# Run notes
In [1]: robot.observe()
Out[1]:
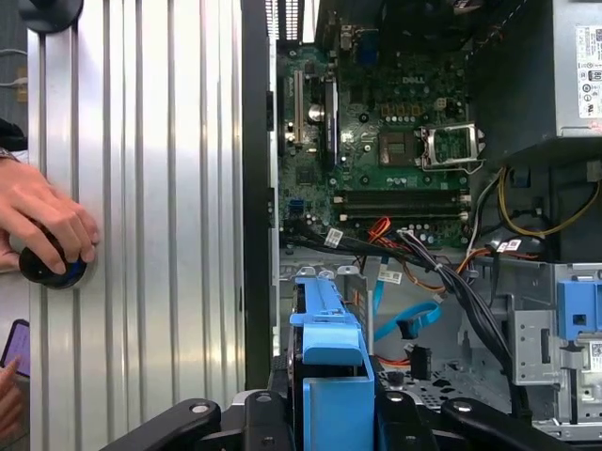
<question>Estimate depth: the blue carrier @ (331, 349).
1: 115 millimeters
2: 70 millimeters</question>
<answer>1</answer>
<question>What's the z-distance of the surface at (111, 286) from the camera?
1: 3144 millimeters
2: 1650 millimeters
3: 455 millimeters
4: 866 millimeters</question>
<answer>3</answer>
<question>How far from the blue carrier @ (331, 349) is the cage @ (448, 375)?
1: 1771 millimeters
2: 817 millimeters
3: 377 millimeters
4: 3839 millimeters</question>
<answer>3</answer>
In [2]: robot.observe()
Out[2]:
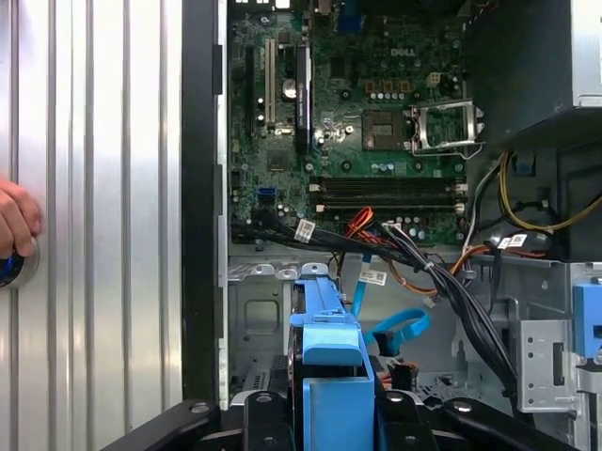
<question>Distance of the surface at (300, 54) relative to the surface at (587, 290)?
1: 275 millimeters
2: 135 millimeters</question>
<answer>1</answer>
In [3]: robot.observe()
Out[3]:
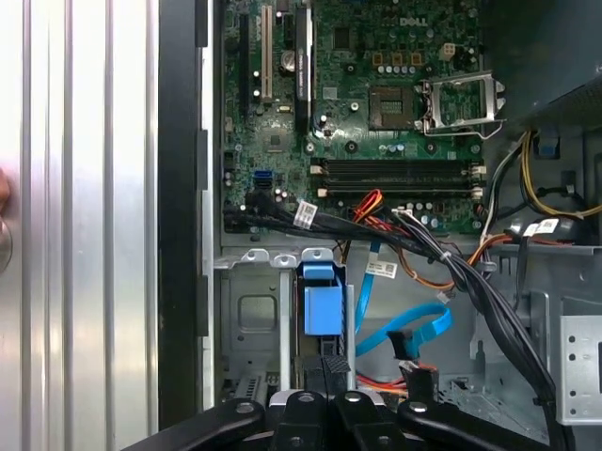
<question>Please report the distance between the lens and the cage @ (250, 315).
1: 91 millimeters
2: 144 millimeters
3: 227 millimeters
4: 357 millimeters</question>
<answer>4</answer>
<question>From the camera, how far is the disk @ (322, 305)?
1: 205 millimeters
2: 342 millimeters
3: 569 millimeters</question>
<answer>1</answer>
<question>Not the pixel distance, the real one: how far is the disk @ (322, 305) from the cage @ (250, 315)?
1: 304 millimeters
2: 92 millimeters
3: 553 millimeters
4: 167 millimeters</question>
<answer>4</answer>
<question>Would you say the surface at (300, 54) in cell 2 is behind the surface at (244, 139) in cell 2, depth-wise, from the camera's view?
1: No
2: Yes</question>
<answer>1</answer>
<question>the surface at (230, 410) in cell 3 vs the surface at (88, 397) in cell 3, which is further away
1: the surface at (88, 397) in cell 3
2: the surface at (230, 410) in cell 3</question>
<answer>1</answer>
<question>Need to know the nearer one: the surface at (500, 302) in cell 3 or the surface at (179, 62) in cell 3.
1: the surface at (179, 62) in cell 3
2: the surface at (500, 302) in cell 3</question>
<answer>1</answer>
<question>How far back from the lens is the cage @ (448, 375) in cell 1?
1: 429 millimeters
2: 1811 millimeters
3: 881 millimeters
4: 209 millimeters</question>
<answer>1</answer>
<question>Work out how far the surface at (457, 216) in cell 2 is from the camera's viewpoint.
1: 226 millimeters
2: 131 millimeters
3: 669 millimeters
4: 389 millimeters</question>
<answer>4</answer>
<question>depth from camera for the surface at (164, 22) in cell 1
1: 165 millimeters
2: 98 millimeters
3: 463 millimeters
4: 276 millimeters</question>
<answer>3</answer>
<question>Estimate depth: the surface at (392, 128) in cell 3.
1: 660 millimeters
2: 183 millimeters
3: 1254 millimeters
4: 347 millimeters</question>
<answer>4</answer>
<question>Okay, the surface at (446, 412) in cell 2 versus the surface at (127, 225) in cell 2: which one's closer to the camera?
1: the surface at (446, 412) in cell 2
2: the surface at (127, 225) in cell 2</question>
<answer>1</answer>
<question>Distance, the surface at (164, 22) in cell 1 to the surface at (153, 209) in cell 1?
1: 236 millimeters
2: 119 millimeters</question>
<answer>1</answer>
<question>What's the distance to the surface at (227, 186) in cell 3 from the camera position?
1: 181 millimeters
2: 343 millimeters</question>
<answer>2</answer>
